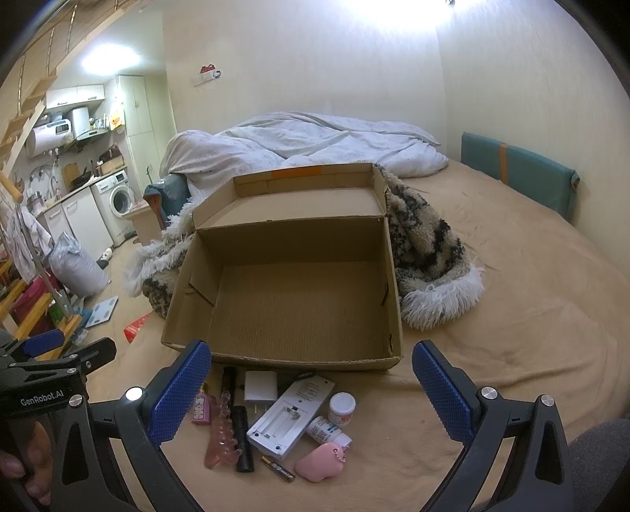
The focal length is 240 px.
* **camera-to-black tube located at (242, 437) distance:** 219mm
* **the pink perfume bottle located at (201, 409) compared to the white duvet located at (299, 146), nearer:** the pink perfume bottle
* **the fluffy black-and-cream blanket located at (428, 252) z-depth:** 370mm
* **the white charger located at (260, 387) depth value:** 269mm
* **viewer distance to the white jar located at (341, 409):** 216mm
